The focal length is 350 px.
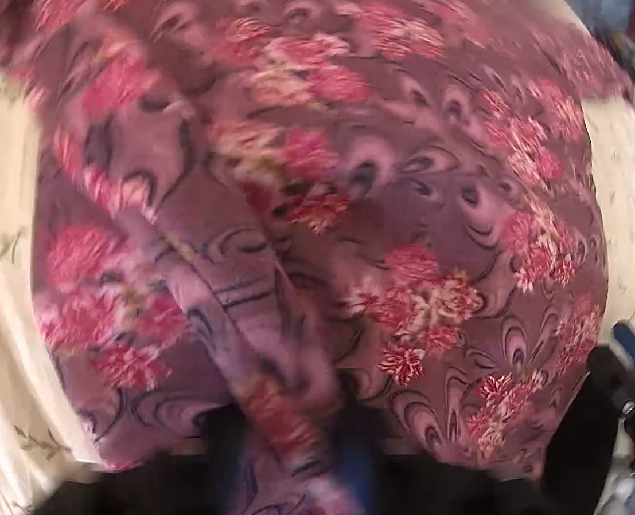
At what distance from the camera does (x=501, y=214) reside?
0.144 m

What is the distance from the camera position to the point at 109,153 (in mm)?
84

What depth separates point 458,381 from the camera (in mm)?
151

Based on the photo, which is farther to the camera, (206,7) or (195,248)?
(206,7)

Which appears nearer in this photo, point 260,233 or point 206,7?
point 260,233

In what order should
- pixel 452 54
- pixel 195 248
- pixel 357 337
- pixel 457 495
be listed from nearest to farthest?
pixel 457 495 < pixel 195 248 < pixel 357 337 < pixel 452 54

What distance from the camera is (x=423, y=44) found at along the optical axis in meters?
0.174

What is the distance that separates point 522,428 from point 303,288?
0.621 feet

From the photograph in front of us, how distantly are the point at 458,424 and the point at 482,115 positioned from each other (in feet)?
0.550

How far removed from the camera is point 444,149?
0.137 metres

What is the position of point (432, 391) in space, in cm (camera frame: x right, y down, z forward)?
(5.2, 5.8, 14.3)

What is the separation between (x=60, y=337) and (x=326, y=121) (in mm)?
121

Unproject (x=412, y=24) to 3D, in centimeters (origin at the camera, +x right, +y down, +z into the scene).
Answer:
(5.9, -14.4, 17.7)

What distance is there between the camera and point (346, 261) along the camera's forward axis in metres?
0.135

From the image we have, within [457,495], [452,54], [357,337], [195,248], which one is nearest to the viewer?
[457,495]

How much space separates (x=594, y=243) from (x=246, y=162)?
0.718 feet

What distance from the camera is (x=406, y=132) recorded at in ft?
0.450

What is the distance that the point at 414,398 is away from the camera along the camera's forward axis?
0.138 metres

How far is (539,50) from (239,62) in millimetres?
256

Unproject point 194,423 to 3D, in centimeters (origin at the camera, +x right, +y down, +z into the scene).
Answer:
(-4.1, 5.5, 10.4)

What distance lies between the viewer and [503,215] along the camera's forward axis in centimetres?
14.4

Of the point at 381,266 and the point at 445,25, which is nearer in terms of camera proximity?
the point at 381,266

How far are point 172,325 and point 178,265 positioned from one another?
0.027m
